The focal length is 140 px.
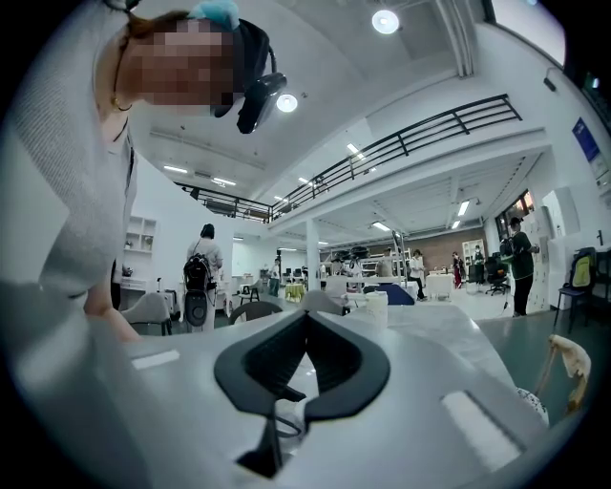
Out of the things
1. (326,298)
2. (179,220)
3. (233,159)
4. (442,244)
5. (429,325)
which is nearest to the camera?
(429,325)

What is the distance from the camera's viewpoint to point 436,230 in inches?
197.16

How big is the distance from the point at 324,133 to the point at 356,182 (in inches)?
98.29

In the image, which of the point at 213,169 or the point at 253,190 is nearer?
the point at 213,169

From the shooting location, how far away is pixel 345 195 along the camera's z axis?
310.3cm

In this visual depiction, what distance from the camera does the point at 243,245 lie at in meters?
5.786

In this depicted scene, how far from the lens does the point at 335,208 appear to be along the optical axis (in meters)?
3.302

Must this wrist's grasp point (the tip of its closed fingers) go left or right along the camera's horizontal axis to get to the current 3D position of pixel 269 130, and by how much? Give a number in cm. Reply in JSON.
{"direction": "left", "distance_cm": 136.4}

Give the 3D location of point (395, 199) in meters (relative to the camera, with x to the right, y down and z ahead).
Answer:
(2.161, -1.005, 3.193)

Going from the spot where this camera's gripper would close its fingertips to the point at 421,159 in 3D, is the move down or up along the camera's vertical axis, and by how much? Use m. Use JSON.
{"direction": "up", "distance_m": 1.416}

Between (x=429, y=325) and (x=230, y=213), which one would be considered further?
(x=230, y=213)

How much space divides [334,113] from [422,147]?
286.5cm

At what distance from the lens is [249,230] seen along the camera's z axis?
531.1 centimetres

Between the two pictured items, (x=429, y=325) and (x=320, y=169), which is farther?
(x=320, y=169)

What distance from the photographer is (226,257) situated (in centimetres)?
311.8

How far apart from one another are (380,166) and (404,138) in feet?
2.796

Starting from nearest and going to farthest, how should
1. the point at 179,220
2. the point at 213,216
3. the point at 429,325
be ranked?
the point at 429,325 < the point at 179,220 < the point at 213,216

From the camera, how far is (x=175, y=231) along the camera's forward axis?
2.333 metres

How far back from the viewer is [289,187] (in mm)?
7859

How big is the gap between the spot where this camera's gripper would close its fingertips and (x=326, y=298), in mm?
1518

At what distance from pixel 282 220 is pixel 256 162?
3.355 m

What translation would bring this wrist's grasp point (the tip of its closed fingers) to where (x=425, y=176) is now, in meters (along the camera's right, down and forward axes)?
(1.963, -1.117, 1.804)

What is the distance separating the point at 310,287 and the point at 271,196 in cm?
688.0

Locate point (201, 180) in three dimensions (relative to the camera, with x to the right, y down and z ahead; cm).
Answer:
(-592.1, -326.4, 662.6)

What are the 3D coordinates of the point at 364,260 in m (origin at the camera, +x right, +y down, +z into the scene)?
(1.129, 0.418, 2.800)

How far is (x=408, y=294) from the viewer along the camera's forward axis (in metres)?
1.229

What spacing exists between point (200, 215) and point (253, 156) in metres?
4.016
